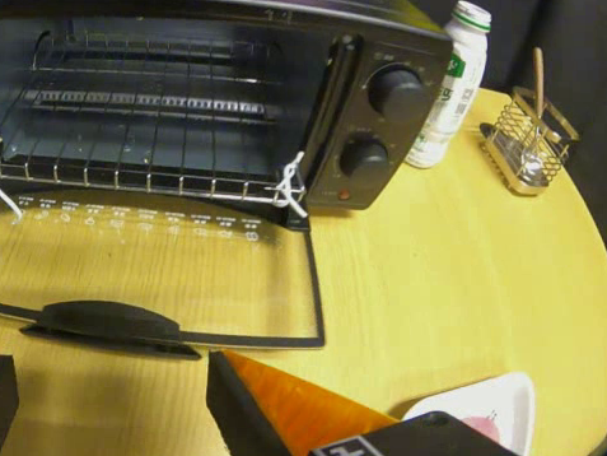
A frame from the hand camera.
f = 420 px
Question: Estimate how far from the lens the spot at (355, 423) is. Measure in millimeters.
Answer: About 105mm

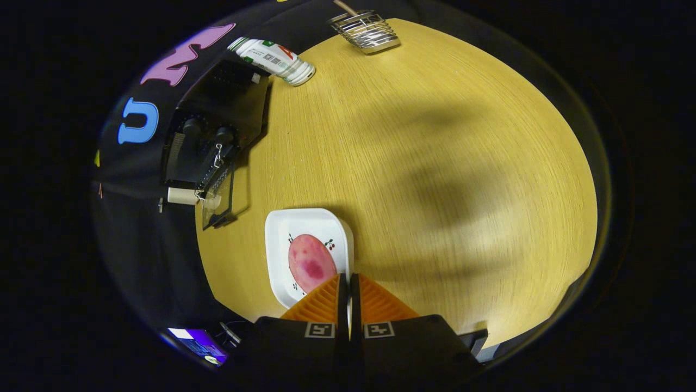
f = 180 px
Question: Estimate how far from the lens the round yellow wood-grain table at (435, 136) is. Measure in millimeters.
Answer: About 153mm

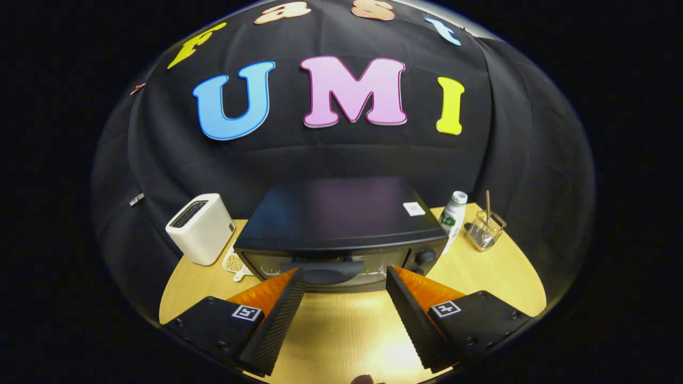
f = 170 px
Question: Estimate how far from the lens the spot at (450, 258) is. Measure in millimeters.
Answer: About 366mm

